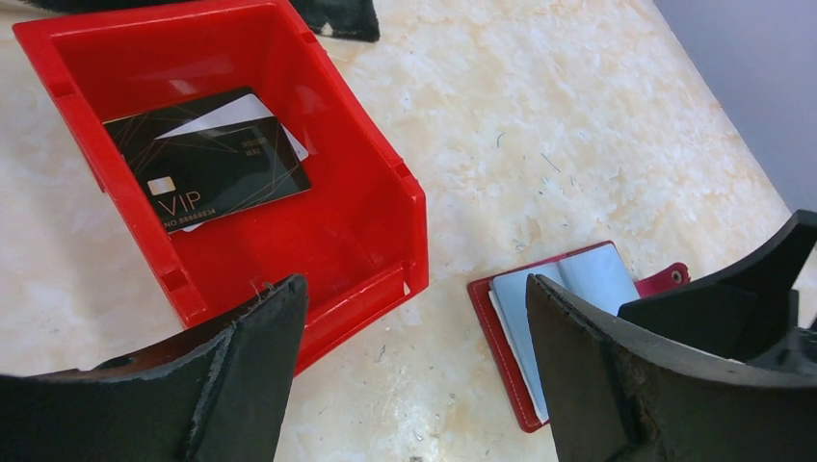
<question>How far should the end effector advance along its axis to be level with the red box at (128, 62) (cm)? Return JSON.</question>
<answer>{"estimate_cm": 11}</answer>
<question>In which lateral direction, left or right, does the red box at (128, 62) sit relative to the gripper? Return JSON.</question>
<answer>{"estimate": "left"}</answer>
<question>The black VIP card right of the gripper? Return JSON.</question>
<answer>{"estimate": false}</answer>
<question>In the direction the gripper is pointing, how far off is the black VIP card (cm)? Return JSON.</question>
<answer>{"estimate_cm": 10}</answer>
